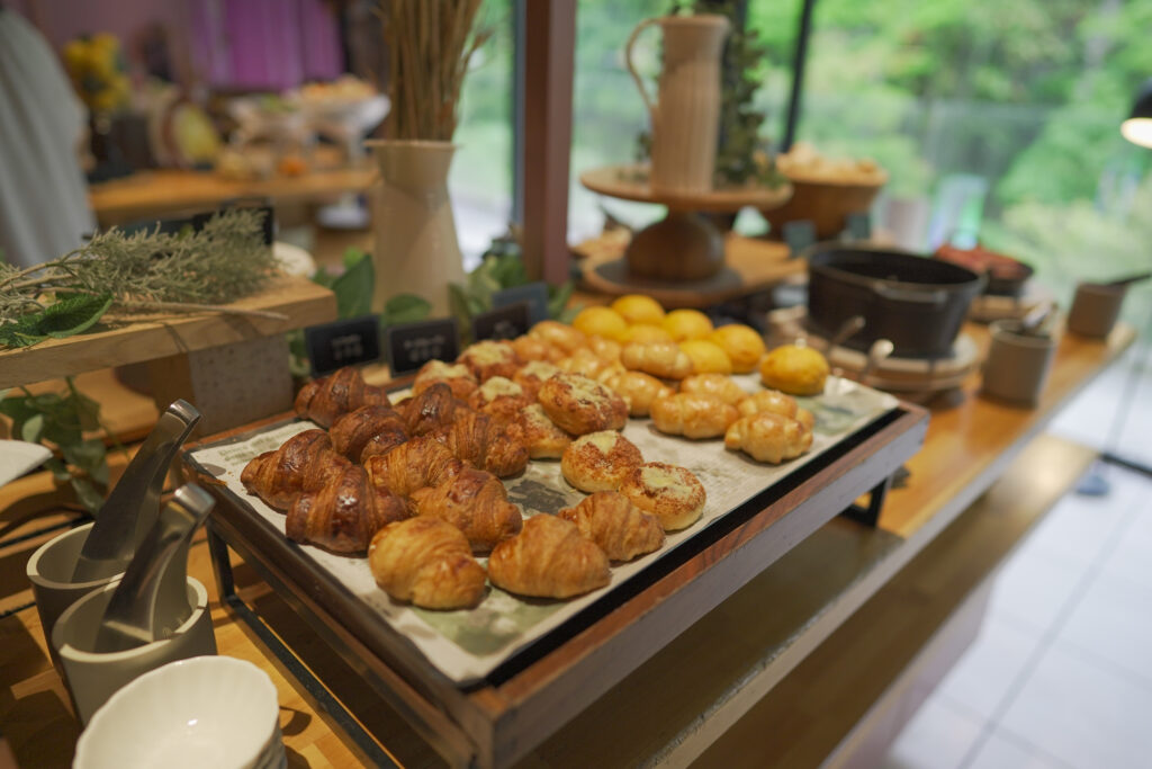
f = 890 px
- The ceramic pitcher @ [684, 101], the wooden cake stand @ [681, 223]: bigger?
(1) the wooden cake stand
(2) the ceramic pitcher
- (1)
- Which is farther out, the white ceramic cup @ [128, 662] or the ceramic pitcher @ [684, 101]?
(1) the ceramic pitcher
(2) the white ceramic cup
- (1)
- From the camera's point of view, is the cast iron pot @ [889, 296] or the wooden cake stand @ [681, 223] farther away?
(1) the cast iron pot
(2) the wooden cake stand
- (2)
